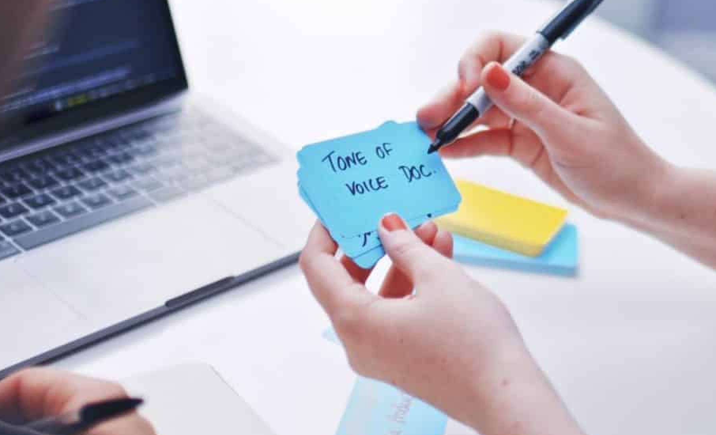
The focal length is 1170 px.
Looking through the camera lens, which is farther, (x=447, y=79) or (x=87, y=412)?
(x=447, y=79)

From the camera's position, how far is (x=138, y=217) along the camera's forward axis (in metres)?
0.94

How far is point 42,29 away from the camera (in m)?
0.98

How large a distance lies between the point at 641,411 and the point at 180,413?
0.30 meters

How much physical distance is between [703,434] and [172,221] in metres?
0.43

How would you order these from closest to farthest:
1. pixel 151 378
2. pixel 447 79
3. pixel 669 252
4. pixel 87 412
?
pixel 87 412, pixel 151 378, pixel 669 252, pixel 447 79

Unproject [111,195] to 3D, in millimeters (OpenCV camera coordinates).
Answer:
(-192, -19, 962)

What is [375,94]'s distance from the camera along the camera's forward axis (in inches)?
46.3

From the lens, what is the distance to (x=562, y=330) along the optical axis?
2.83 feet

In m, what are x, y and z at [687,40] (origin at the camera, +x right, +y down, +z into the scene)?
(0.66, -0.35, 2.27)

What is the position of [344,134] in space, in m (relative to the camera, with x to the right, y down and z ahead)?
(-0.01, -0.08, 1.07)

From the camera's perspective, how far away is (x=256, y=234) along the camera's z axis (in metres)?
0.93

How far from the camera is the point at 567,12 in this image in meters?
0.96

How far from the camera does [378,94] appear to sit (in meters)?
1.17

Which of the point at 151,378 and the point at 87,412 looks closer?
the point at 87,412

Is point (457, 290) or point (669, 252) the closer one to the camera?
point (457, 290)

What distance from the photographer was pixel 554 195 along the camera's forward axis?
1.02 metres

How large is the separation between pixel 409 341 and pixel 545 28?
35 cm

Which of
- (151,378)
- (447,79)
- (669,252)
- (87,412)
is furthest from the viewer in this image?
(447,79)

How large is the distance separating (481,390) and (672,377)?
19 centimetres

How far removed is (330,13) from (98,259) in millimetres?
544

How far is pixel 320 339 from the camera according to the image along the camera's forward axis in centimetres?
85

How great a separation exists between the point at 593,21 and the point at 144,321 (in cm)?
79
